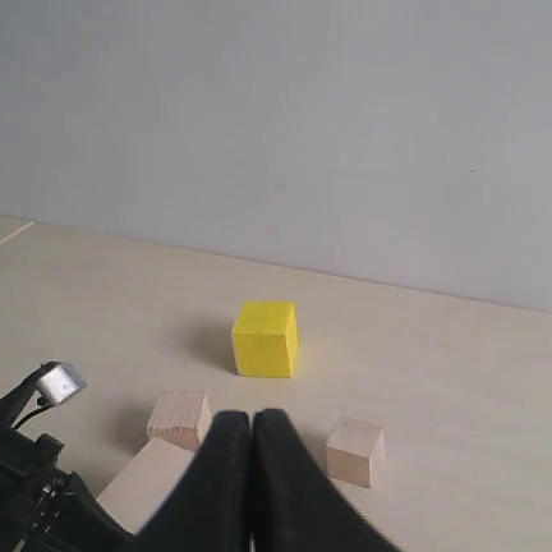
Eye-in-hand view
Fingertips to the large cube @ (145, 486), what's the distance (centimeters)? 38.7 cm
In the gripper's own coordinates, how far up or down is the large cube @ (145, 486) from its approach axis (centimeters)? 24.0 cm down
